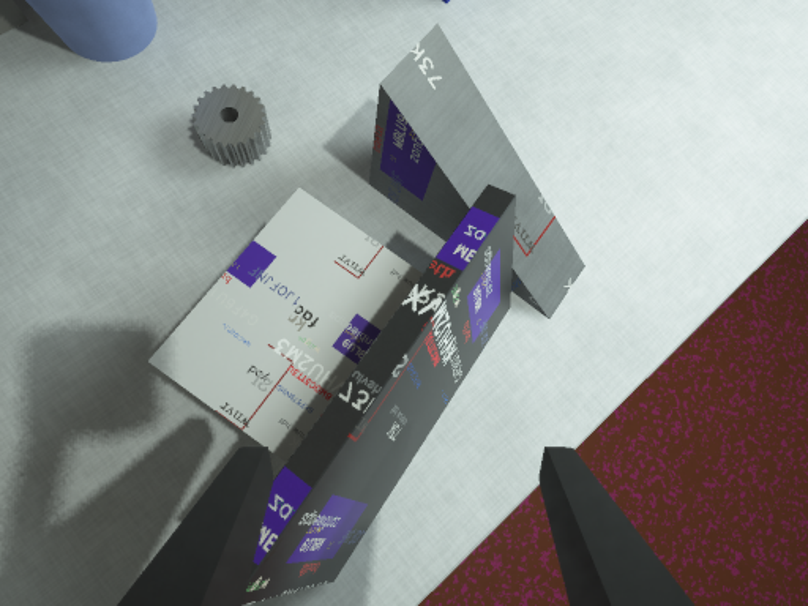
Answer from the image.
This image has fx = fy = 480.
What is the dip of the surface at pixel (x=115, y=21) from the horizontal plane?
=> 83°.
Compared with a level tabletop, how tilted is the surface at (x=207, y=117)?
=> 0°.
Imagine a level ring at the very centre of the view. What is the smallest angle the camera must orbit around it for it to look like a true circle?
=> 16°.
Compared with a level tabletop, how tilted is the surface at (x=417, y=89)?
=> 34°.
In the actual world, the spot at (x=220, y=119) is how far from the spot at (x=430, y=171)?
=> 126 mm.
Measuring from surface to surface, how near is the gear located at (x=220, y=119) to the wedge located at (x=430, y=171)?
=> 65 mm.
